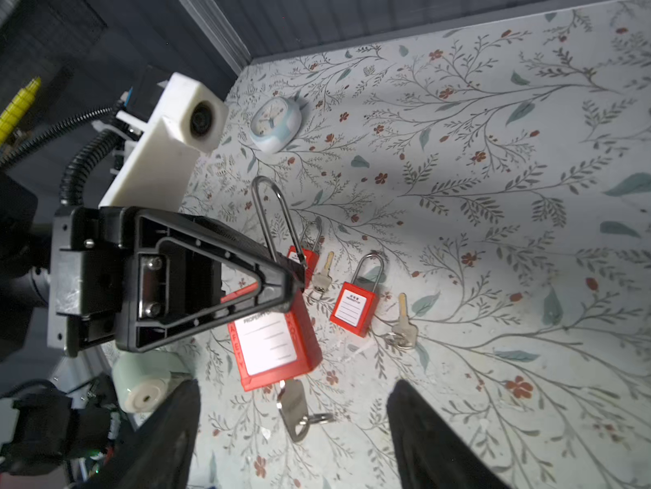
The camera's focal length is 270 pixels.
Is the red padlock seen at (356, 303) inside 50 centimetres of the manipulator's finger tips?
yes
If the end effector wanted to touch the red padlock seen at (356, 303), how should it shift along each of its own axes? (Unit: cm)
7 centimetres to the right / 10 centimetres down / 17 centimetres forward
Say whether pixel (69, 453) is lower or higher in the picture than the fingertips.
lower
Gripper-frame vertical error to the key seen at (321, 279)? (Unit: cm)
11 centimetres down
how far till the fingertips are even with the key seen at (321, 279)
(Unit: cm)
23 centimetres
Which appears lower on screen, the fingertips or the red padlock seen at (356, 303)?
the fingertips
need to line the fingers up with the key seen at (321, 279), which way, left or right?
right
